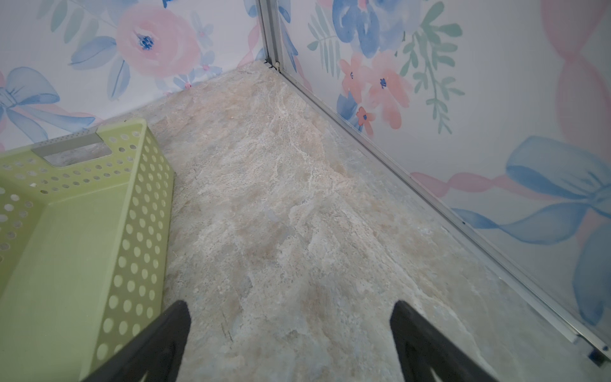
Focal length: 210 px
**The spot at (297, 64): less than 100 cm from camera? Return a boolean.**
true

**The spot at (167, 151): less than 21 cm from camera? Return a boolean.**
false

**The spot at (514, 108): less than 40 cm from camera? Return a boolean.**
true

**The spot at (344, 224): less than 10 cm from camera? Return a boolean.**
false

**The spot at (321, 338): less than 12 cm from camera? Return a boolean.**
false

